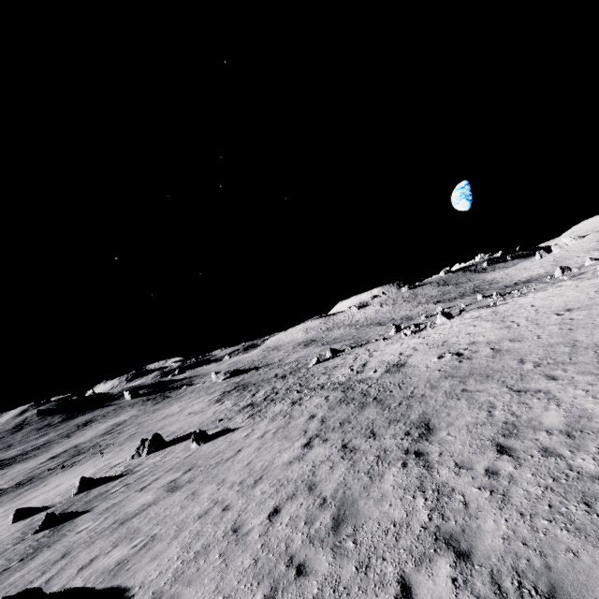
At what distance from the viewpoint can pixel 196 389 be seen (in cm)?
6725

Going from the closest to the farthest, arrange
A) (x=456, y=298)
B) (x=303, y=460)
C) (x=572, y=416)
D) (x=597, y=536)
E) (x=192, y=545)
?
(x=597, y=536) → (x=572, y=416) → (x=192, y=545) → (x=303, y=460) → (x=456, y=298)

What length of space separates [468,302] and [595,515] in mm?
59136

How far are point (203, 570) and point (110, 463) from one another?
21.8m

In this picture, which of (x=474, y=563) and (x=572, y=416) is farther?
(x=572, y=416)

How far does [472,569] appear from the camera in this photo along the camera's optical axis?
176 inches

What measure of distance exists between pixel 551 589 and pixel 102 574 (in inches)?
388

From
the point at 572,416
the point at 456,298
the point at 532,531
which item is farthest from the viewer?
the point at 456,298

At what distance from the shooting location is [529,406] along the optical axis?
8.31m

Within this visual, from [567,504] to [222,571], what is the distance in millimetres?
6637

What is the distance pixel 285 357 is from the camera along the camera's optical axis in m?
72.7

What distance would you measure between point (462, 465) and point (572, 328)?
9952 millimetres

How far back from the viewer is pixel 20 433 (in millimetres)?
71875

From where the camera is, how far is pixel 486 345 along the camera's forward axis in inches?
606

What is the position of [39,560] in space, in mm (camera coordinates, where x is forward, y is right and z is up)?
(10055, -8719, -8751)

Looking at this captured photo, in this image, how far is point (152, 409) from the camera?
5334cm

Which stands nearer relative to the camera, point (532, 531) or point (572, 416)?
point (532, 531)

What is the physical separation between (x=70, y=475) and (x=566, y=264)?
9302 centimetres

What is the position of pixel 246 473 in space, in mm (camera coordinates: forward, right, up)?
(10984, -1939, -6368)

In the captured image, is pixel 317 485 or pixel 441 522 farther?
pixel 317 485

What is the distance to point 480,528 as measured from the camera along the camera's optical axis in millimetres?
5109

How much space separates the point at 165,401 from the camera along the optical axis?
61.2 meters

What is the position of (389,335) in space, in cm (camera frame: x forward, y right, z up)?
(4694, 1415, -565)
